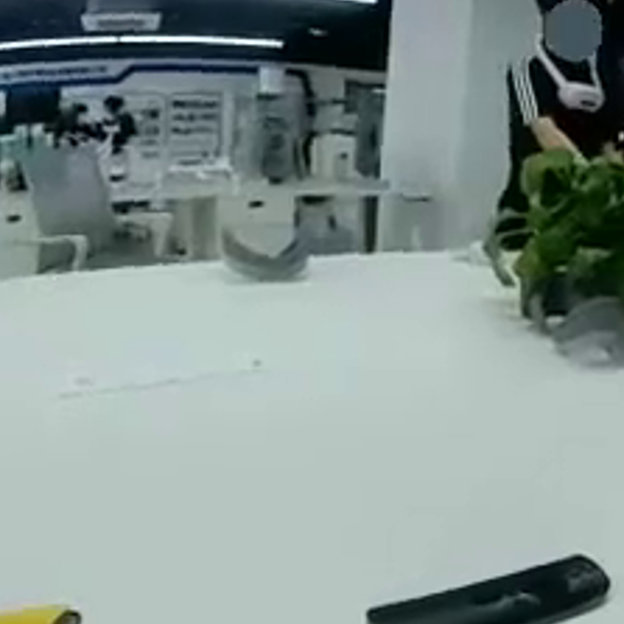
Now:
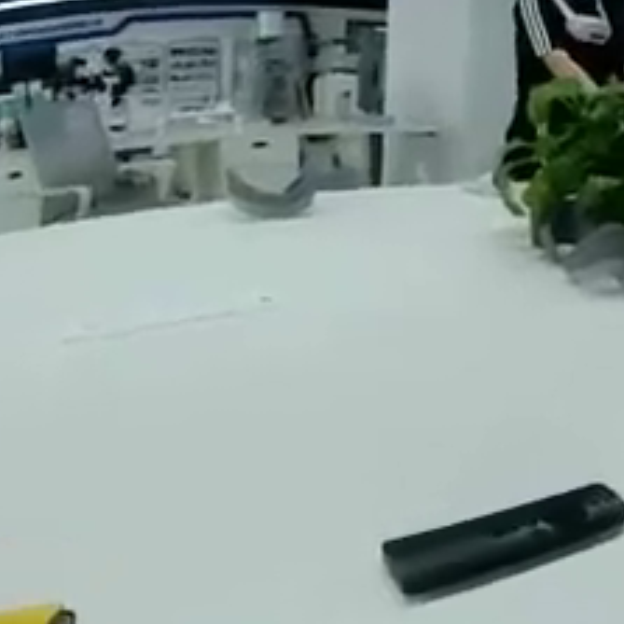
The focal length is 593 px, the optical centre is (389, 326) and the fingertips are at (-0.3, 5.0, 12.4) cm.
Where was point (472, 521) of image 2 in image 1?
[455, 590]
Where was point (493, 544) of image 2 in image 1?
[477, 612]
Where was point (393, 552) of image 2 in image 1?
[377, 619]
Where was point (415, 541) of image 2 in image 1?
[399, 609]
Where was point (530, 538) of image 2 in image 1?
[513, 608]
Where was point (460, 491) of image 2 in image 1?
[442, 557]
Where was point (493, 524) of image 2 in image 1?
[476, 593]
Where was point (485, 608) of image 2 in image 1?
out of view
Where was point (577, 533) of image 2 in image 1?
[560, 603]
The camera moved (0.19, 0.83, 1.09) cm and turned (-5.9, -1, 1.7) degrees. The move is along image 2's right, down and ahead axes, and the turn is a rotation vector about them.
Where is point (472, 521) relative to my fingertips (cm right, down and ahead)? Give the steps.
Match in image 1: (455, 590)
Lens distortion: too large to triangulate
Estimated depth: about 32.4 cm
Right of the camera: about 4.7 cm
Down from the camera: about 11.1 cm
From the fingertips = (right, down, depth) - fingertips = (4.7, 11.1, 32.4) - (-0.3, 5.0, 12.4) = (5.0, 6.1, 20.0) cm
Between the fingers? no
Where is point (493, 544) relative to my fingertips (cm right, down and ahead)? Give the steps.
Match in image 1: (477, 612)
Lens distortion: too large to triangulate
Estimated depth: about 30.5 cm
Right of the camera: about 5.7 cm
Down from the camera: about 11.9 cm
From the fingertips = (right, down, depth) - fingertips = (5.7, 11.9, 30.5) - (-0.3, 5.0, 12.4) = (6.0, 6.9, 18.1) cm
Between the fingers? no
